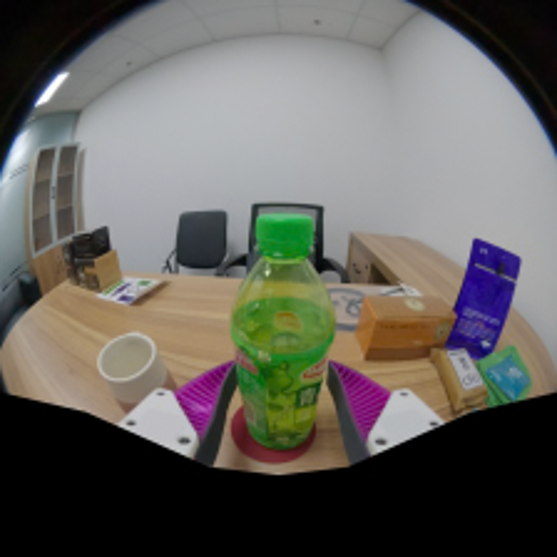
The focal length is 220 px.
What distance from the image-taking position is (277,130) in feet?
4.223

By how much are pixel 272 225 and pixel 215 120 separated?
1709 millimetres

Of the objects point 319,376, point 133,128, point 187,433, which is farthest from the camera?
point 133,128

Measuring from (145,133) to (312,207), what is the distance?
5.208ft

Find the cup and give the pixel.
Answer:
(135, 369)

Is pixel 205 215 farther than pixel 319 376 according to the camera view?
Yes

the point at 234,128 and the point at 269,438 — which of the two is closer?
the point at 269,438

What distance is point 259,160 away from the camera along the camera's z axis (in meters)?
1.377

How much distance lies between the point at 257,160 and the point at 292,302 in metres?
1.538

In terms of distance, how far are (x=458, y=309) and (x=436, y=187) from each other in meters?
0.986

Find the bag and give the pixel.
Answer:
(488,292)

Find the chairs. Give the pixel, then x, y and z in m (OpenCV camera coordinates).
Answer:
(200, 242), at (-0.516, -0.226, 1.332)

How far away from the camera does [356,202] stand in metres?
1.445

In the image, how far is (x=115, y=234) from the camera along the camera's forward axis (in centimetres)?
161.7

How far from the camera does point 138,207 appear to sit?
152.2 cm

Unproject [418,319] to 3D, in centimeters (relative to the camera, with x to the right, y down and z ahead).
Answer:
(19.4, 5.9, 25.3)

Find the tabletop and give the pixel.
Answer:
[63,349]

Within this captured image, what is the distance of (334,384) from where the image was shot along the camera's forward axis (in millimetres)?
122

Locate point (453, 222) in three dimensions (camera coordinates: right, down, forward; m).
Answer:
(0.849, -0.267, 0.771)

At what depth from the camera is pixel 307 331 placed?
10.1cm

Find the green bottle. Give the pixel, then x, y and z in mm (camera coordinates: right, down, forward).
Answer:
[282,349], at (1, 35, 101)

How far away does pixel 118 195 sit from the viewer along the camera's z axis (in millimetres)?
1471
